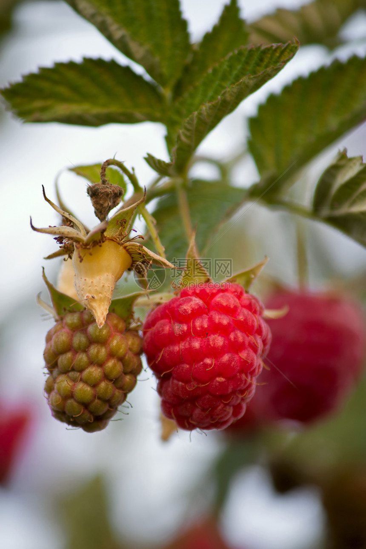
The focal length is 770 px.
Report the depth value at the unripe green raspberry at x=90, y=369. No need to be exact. 11 cm
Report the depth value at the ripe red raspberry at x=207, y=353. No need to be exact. 12 cm
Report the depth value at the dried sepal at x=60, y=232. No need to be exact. 11 cm
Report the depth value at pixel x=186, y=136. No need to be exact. 12 cm
